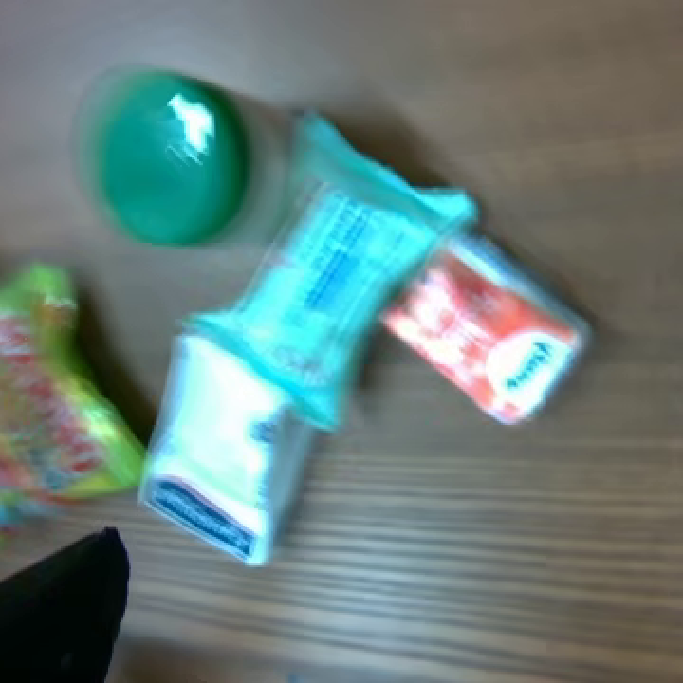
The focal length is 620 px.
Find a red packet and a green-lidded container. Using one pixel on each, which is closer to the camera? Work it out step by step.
Red packet: at (477, 315), depth: about 25.4 cm
Green-lidded container: at (183, 148), depth: about 22.7 cm
Compare the depths: 22.7 < 25.4
Closer to the camera: green-lidded container
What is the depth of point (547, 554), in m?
0.296
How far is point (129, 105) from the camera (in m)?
0.232
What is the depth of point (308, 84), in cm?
29.6
